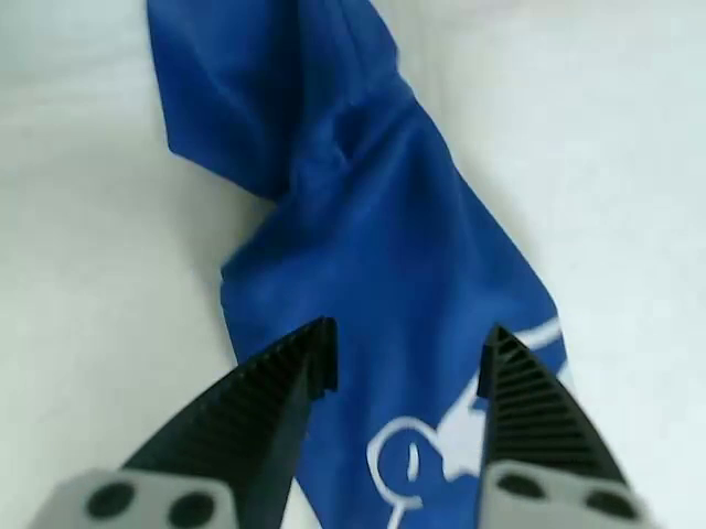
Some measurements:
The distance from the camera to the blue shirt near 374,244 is 188 millimetres.
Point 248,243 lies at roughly 180 millimetres from the camera.
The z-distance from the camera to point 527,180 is 194 millimetres.
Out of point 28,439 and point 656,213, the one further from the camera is point 656,213.
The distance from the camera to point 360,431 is 193 millimetres.
